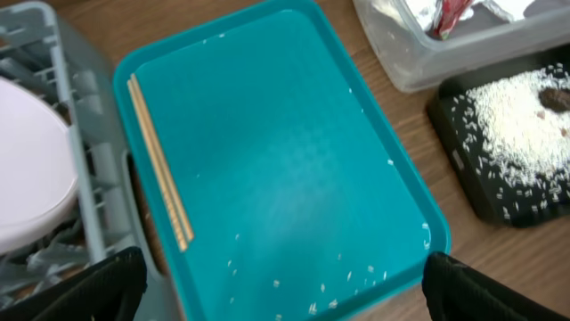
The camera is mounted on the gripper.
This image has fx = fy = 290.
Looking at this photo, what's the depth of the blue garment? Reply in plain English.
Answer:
This photo doesn't show any blue garment.
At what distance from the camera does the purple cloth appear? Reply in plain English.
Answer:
I can't find the purple cloth in this picture.
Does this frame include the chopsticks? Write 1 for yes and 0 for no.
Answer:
1
